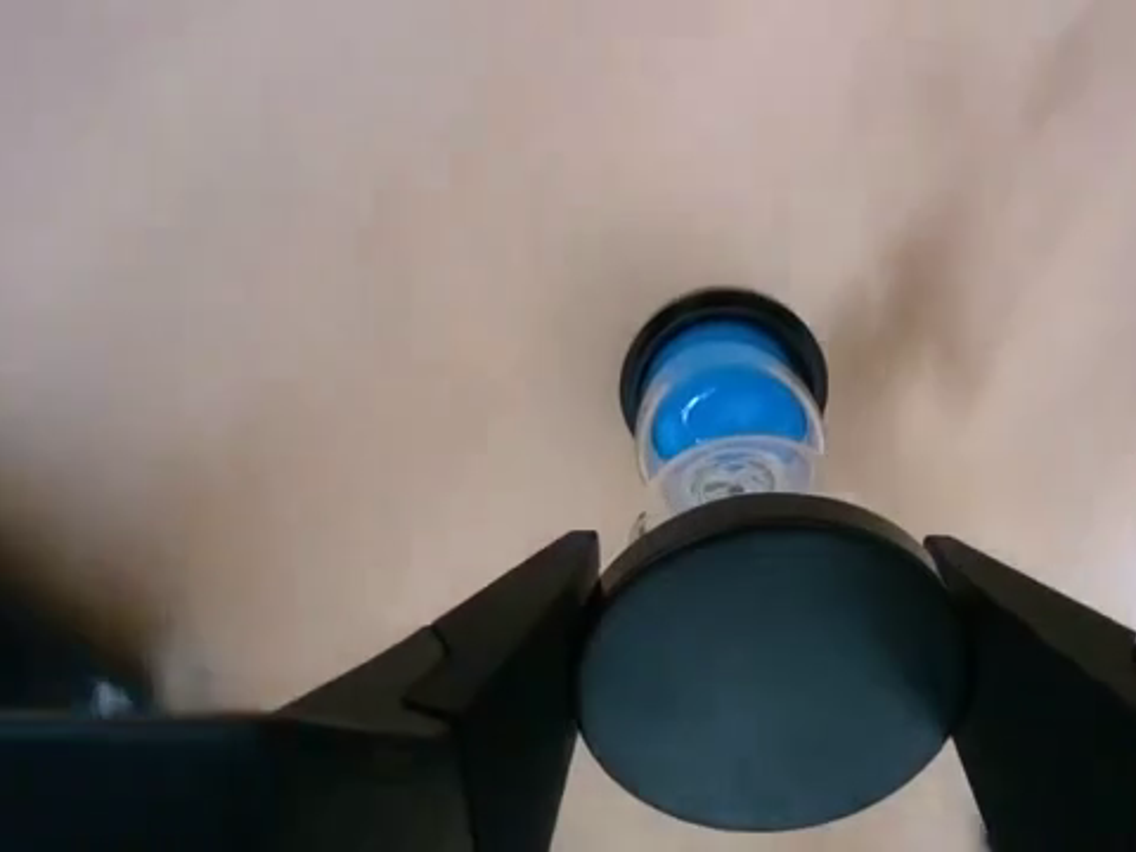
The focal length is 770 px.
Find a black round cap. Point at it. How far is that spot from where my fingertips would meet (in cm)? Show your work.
Where the fingertips would meet: pixel (755, 567), depth ≈ 11.0 cm
Black round cap: pixel (775, 666), depth ≈ 8.7 cm
Ahead = object depth - fingertip depth = 8.7 - 11.0 = -2.3 cm
Right of the fingertips ≈ 0.0 cm
Down from the fingertips ≈ 0.8 cm
Total distance = √(ahead² + right² + down²) = √((-2.3)² + 0.0² + 0.8²) = 2.4 cm
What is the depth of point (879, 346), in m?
0.204
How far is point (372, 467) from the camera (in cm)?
19.3
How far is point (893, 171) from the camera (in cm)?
19.7
